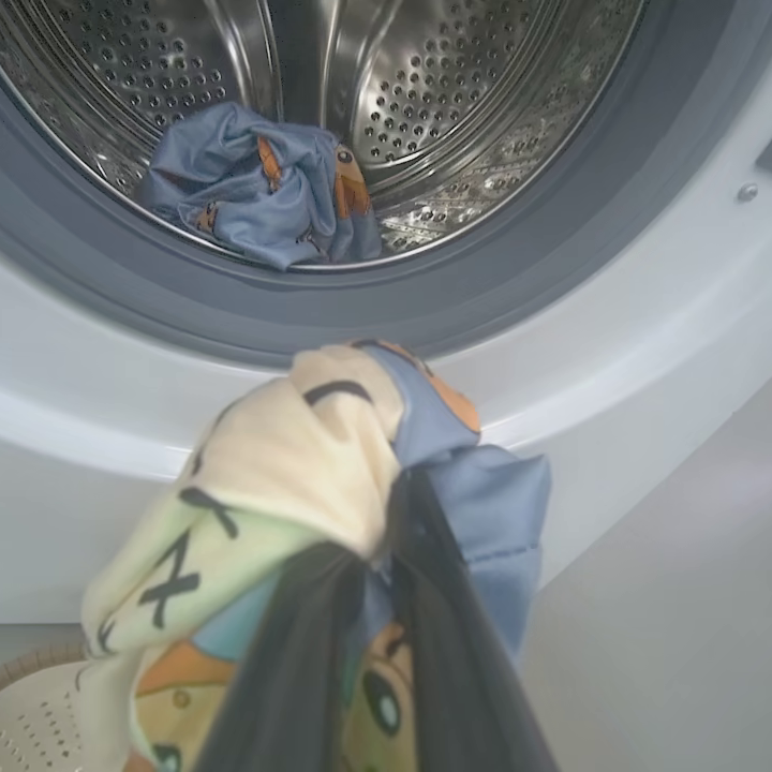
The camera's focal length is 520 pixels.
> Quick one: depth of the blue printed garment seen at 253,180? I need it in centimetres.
29.7
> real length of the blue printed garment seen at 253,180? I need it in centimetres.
13.9
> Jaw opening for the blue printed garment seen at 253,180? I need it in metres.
0.078
